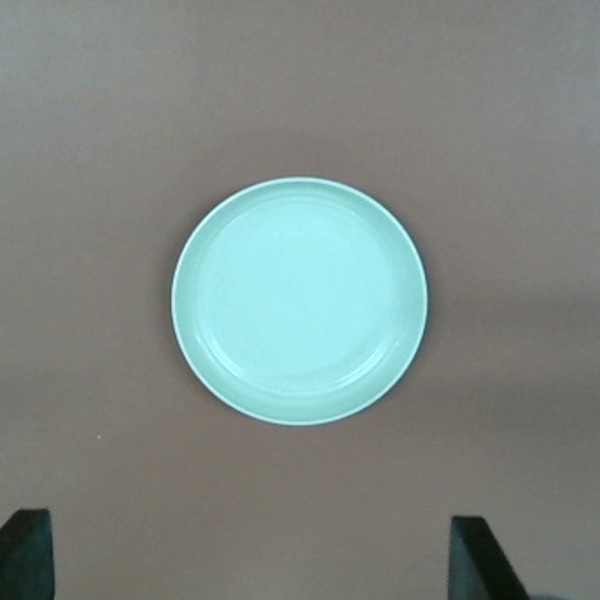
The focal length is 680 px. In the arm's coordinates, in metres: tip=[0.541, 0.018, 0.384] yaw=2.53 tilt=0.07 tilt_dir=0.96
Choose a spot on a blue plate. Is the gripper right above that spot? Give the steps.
Blue plate: pixel (300, 280)
Where the gripper would land: (283, 270)
Error right in the picture ≈ 0.012 m
Error up in the picture ≈ -0.009 m
Picture right, in the arm's axes = (cos(yaw), sin(yaw)) = (cos(2.53), sin(2.53)) = (-0.819, 0.574)
Picture up, in the arm's axes = (-sin(yaw), cos(yaw)) = (-0.574, -0.819)
Move = error right × picture right + error up × picture up = 0.012 × (-0.819, 0.574) + (-0.009) × (-0.574, -0.819) = (-0.005, 0.014) m
Target = tip + move = (0.541, 0.018) + (-0.005, 0.014) = (0.536, 0.032) m
Distance to move = √((-0.005)² + 0.014²) = 0.015 m
Lined up (within 0.02 m)? 0.015 < 0.02, so yes
